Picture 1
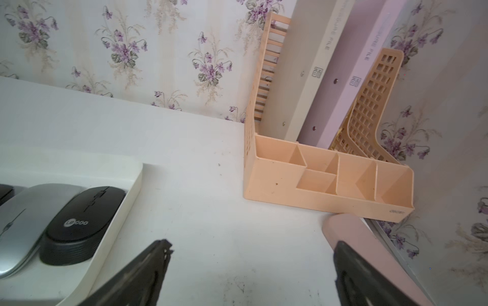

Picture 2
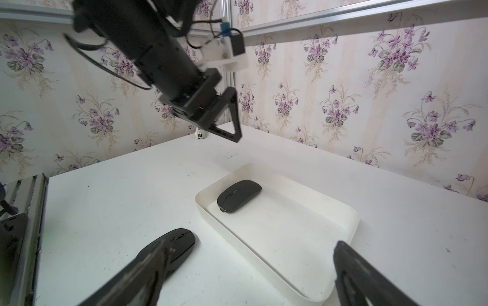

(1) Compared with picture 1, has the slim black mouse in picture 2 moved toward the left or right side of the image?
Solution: right
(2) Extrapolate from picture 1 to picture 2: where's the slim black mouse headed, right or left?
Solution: right
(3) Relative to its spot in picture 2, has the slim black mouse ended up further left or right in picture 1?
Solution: left
